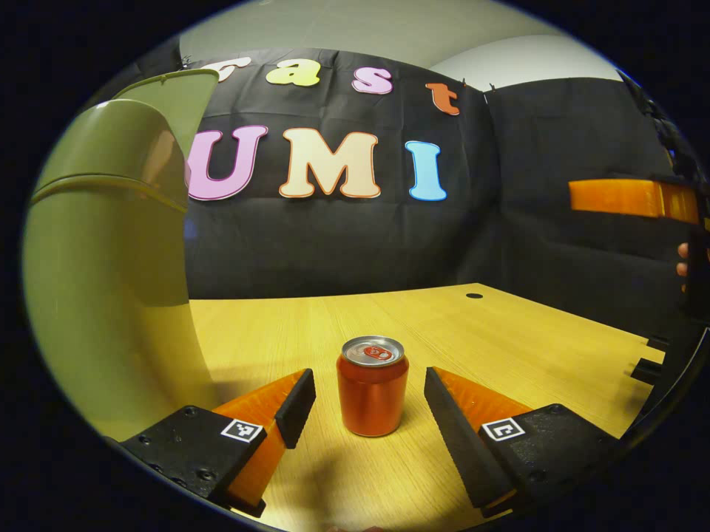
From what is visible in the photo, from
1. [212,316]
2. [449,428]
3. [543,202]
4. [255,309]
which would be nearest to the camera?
[449,428]

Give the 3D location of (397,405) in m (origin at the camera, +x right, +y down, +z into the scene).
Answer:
(0.034, 0.133, 0.162)

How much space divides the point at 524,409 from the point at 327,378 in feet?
0.850

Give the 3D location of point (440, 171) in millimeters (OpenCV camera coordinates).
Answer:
(319, -414, 779)

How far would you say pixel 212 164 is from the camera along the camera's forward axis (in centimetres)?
55.8

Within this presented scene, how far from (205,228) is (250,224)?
14.9 centimetres

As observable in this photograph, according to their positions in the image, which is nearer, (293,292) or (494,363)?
(494,363)

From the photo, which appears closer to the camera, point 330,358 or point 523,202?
point 330,358

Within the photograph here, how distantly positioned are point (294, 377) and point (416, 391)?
0.600ft

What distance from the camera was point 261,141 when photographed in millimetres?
593

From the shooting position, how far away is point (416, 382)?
0.259 meters

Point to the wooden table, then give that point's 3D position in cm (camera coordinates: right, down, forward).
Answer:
(505,332), at (29.2, 14.9, 37.0)

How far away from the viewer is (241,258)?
645 millimetres

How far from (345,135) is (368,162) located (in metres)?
0.140

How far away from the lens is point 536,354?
26.9 centimetres

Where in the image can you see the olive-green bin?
(105, 295)

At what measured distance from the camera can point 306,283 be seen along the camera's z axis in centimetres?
71.5

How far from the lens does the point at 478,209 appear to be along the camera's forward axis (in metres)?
0.845

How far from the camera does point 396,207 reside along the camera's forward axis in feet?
2.487

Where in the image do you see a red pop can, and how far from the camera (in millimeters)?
(371, 388), 147 millimeters
